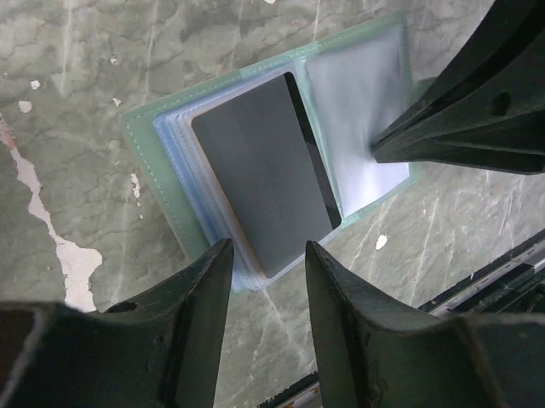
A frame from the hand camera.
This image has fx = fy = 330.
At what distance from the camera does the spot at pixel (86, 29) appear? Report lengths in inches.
4.9 inches
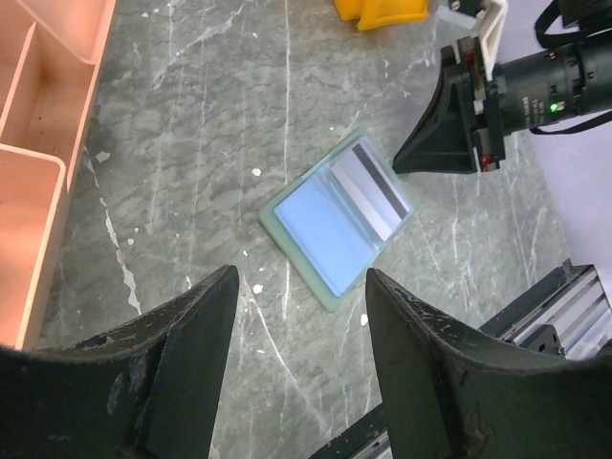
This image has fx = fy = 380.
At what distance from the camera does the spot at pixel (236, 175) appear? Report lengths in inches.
11.7 inches
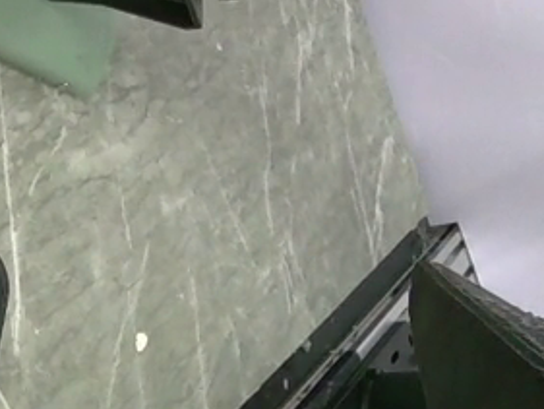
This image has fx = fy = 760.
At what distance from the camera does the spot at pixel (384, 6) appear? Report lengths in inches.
30.2 inches
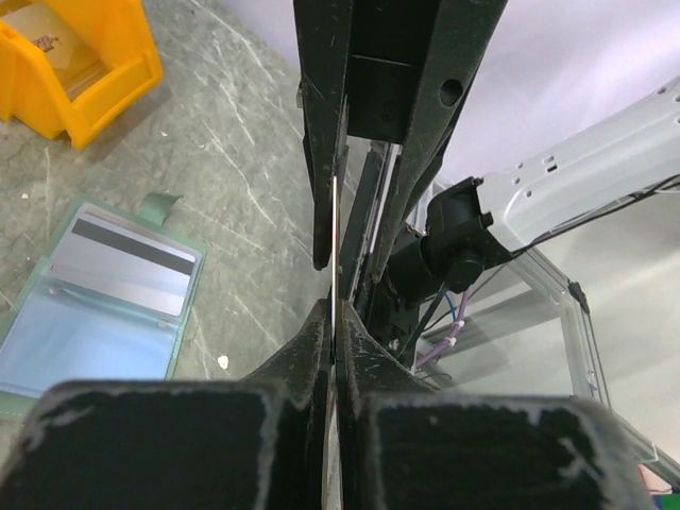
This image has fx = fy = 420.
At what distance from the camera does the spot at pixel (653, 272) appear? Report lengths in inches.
37.5 inches
